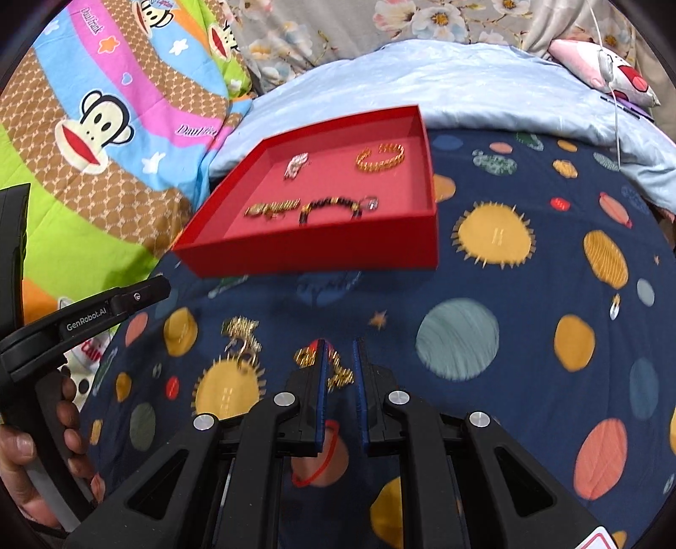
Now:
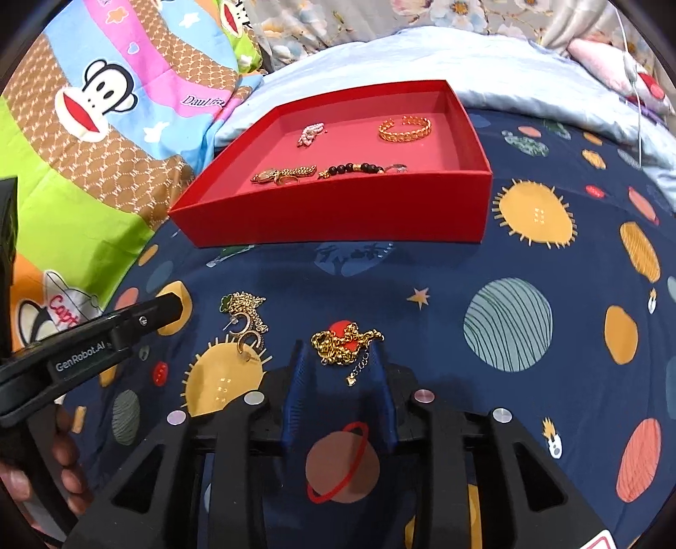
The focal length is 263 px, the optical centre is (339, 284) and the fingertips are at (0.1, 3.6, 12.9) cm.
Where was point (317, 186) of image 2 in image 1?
[302, 232]
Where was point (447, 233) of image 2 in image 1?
[405, 263]
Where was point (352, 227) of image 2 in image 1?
[326, 261]
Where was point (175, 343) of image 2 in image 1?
[184, 362]
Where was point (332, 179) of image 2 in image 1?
[313, 221]
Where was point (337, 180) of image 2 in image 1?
[317, 226]
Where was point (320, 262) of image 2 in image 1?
[300, 292]
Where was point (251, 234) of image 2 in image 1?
[245, 267]
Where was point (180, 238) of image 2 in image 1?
[183, 268]
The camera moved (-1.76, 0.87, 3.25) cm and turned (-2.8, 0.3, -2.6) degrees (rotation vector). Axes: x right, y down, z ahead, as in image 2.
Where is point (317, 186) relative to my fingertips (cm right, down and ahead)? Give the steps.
In image 1: (302, 232)
Lens distortion: too large to triangulate
Depth by eye: about 13.5 cm
Right of the camera: about -1.2 cm
Down from the camera: about -5.3 cm
From the fingertips = (right, down, depth) - fingertips = (-1.2, -5.3, 13.5) - (0.1, 3.6, 12.9) = (-1.3, -8.9, 0.6) cm
Would the fingertips close on that exact spot? no
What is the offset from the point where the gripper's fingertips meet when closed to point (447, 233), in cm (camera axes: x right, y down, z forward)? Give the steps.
In image 1: (405, 263)
Lens distortion: too large to triangulate
Depth by eye: about 14.1 cm
Right of the camera: about 6.3 cm
Down from the camera: about -2.9 cm
From the fingertips = (right, down, depth) - fingertips = (6.3, -2.9, 14.1) - (0.1, 3.6, 12.9) = (6.2, -6.5, 1.2) cm
Would the fingertips close on that exact spot? no
